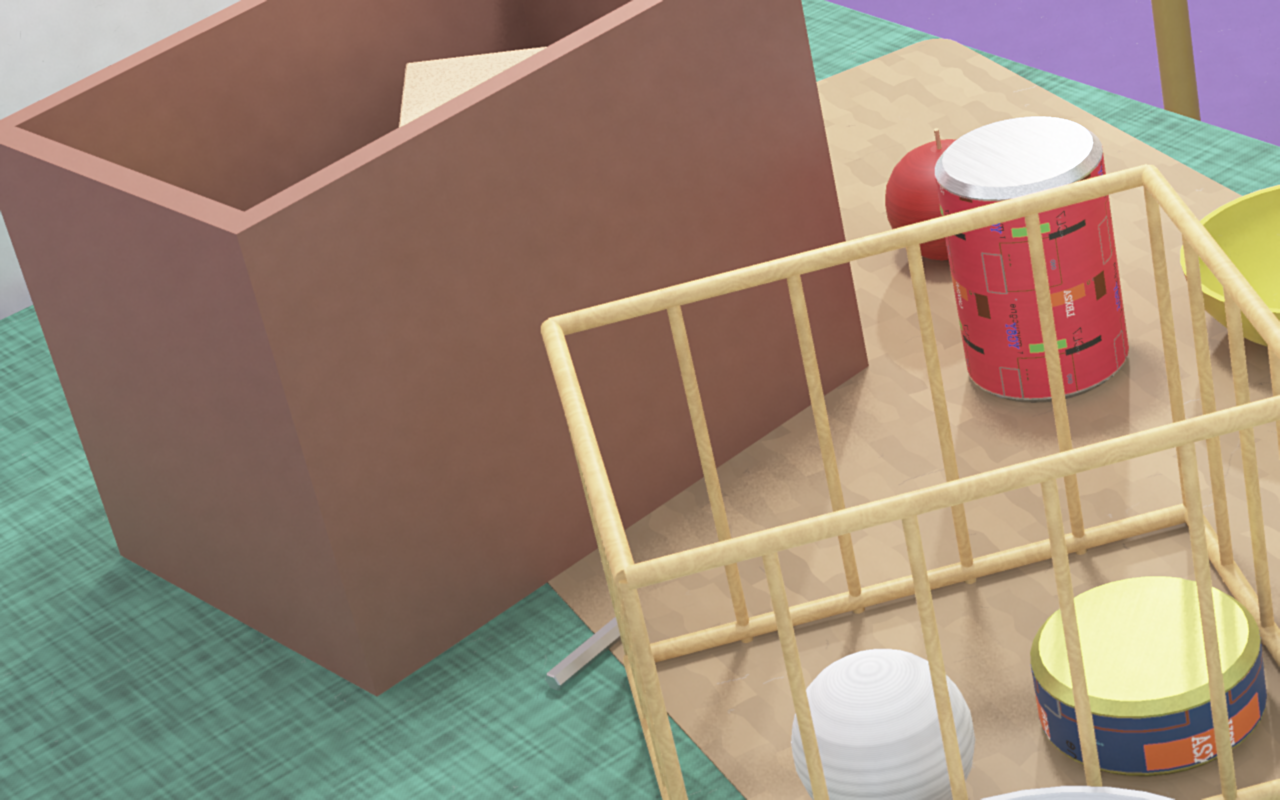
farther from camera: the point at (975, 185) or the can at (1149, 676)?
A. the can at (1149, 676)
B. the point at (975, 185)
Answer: B. the point at (975, 185)
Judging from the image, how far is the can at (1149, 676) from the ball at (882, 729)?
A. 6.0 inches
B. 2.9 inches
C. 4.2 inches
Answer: C. 4.2 inches
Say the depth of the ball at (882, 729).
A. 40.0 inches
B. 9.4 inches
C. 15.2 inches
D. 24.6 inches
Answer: A. 40.0 inches
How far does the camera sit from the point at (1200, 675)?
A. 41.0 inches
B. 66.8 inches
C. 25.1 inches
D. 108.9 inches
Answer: A. 41.0 inches
